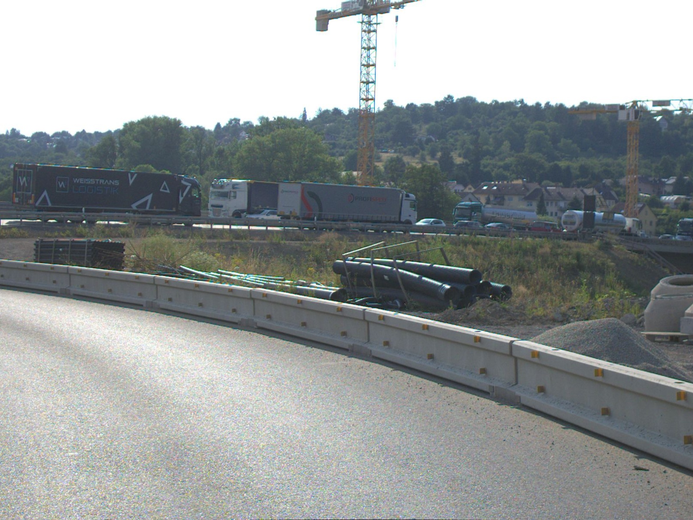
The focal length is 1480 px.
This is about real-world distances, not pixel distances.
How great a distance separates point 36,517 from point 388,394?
5550 millimetres

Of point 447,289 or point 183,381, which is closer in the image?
point 183,381

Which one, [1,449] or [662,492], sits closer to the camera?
[662,492]

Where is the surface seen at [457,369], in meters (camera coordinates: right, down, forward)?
(1.03, 1.01, 13.79)

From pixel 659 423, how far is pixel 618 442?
0.58 m

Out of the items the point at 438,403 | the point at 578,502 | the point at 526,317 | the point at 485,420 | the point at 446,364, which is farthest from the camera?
the point at 526,317

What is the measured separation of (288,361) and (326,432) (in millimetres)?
4738

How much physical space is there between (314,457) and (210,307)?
1209 cm

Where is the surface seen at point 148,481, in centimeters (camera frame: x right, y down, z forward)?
(-118, 131, 885)

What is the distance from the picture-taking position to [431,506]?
807 centimetres

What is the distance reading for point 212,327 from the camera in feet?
66.2

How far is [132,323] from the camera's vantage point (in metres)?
20.9

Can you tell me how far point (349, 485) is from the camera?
8.70 metres

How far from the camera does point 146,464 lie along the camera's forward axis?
31.2 feet

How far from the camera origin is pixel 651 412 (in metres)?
9.72

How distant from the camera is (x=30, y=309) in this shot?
77.1 ft

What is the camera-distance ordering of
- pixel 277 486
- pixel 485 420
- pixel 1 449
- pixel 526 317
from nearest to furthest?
pixel 277 486 < pixel 1 449 < pixel 485 420 < pixel 526 317

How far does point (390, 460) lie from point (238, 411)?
254 centimetres

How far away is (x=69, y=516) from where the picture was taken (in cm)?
783

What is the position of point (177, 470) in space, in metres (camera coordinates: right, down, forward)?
(-1.06, 1.31, 9.32)

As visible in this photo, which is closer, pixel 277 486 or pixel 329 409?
pixel 277 486

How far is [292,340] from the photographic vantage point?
18130mm

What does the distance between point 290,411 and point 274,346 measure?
18.0 feet
